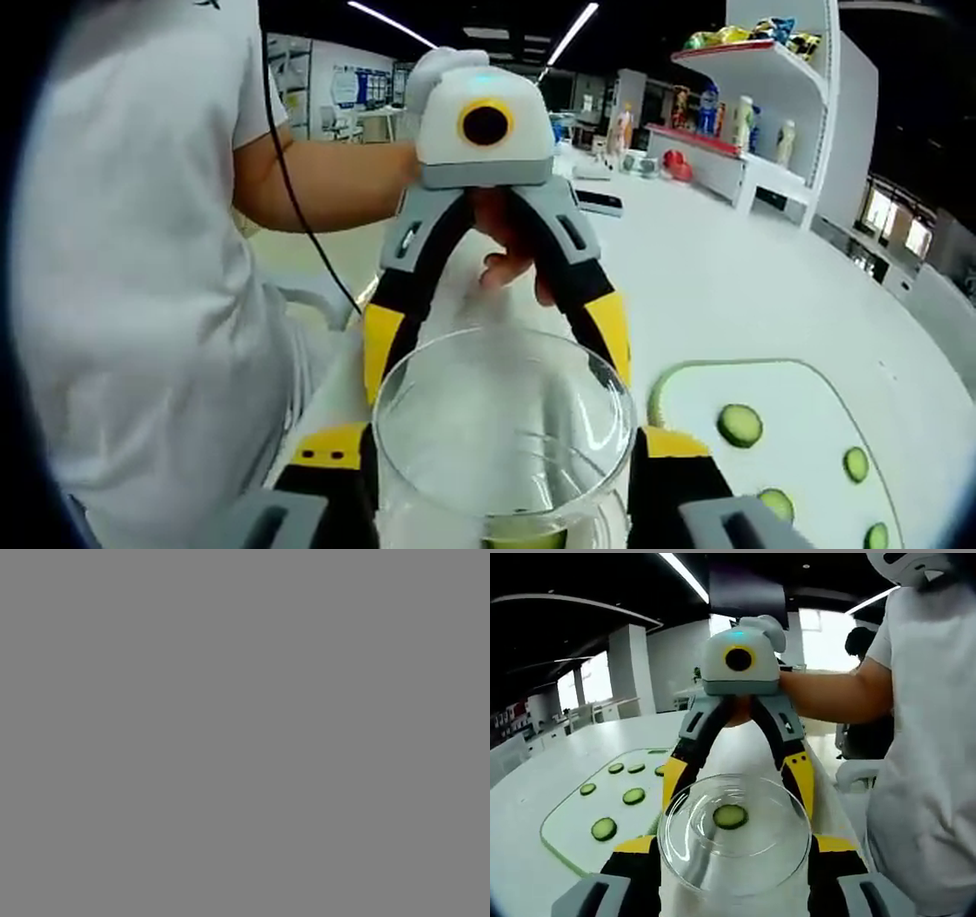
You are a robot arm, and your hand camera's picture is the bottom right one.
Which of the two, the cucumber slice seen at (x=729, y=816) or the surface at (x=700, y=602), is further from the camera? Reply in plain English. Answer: In this photo, of the cucumber slice seen at (x=729, y=816) and the surface at (x=700, y=602), the more distant one is the surface at (x=700, y=602).
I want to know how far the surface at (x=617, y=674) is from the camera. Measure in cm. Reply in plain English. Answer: Looking through the camera, the surface at (x=617, y=674) is about 365.3 cm away.
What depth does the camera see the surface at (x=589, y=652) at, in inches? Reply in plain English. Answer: The surface at (x=589, y=652) lies at roughly 149.5 in from the camera.
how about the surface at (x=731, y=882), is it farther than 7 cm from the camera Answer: yes
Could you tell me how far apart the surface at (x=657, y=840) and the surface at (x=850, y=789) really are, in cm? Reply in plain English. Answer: Taking depth into account, the surface at (x=657, y=840) and the surface at (x=850, y=789) are 43.2 cm apart.
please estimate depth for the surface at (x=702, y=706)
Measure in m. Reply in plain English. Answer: Seen from the camera, the surface at (x=702, y=706) lies at a depth of 0.177 m.
